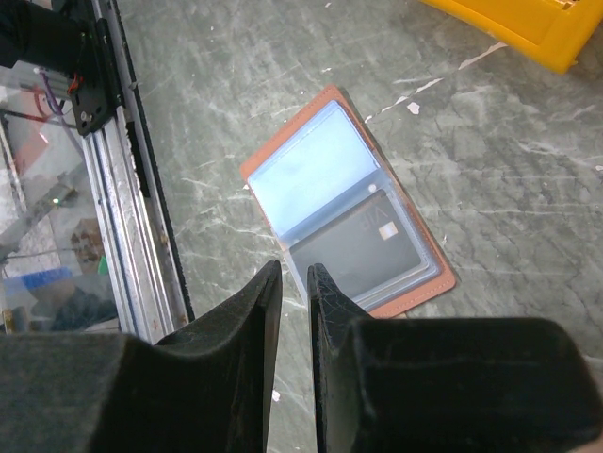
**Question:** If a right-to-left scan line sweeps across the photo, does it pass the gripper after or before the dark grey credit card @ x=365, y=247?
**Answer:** after

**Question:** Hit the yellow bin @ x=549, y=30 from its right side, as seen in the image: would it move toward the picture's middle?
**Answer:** yes

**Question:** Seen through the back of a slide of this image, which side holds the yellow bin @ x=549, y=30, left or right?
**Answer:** left

